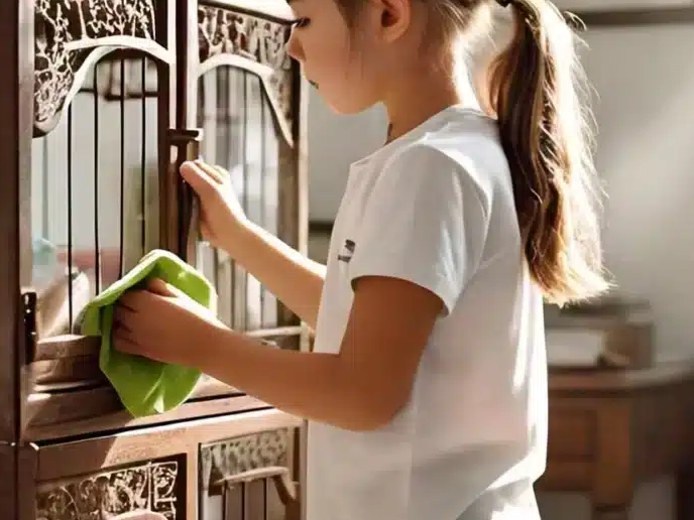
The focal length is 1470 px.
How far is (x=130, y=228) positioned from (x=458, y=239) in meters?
0.41

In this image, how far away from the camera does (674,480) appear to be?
2530mm

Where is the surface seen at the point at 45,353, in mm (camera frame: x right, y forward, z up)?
(-256, 1247, -80)

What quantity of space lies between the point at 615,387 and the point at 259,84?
0.79m

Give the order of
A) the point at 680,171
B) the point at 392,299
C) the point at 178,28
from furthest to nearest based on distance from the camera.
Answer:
the point at 680,171, the point at 178,28, the point at 392,299

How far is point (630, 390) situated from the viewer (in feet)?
7.01

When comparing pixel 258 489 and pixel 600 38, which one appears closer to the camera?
pixel 258 489

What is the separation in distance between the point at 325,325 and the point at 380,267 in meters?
0.14

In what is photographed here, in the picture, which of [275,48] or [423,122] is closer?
[423,122]

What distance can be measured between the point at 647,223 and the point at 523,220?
4.33 ft

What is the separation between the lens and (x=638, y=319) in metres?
2.37

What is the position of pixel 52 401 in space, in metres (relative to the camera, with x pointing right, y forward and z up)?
(-0.25, 1.25, -0.12)

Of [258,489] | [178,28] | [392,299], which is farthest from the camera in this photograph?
[258,489]

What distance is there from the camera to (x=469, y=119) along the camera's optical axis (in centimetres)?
127

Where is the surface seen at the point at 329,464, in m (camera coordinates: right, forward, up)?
(-0.02, 1.27, -0.18)

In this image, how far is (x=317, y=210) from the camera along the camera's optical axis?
2665 mm

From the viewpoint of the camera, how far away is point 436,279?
1.16 meters

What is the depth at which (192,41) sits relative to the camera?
1430 mm

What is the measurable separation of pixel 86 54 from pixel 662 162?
57.0 inches

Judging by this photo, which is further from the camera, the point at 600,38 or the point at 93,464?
the point at 600,38

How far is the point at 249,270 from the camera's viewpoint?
4.88 ft

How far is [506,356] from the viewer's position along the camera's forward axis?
1.26 meters

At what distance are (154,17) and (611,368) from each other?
107cm
